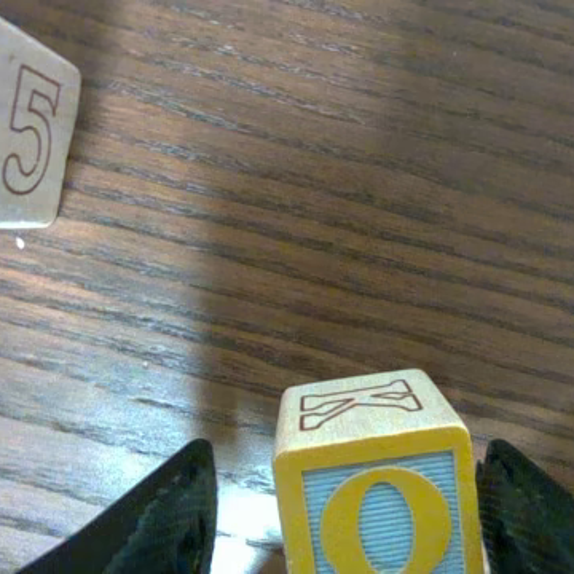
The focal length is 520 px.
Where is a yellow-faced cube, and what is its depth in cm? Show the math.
Position in the image: (373, 464)
Edges: (277, 485), (472, 469)
Apparent size = sqrt((472 - 277)**2 + (485 - 469)**2) = 196 px
Physical size ~ 2.8 cm
Depth = focal length * physical size / apparent size = 520 * 2.8 / 196 = 7.4 cm
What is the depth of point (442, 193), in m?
0.101
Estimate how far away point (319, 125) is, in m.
0.098
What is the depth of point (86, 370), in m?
0.101
